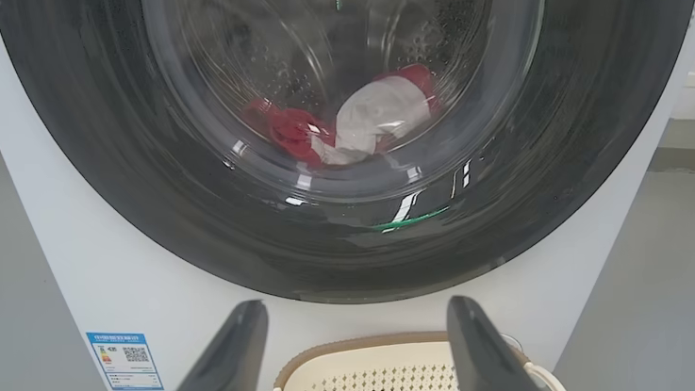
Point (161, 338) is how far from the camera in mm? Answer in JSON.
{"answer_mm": 478}
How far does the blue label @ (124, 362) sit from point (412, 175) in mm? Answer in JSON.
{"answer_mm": 376}
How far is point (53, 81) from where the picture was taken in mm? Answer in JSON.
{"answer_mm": 331}
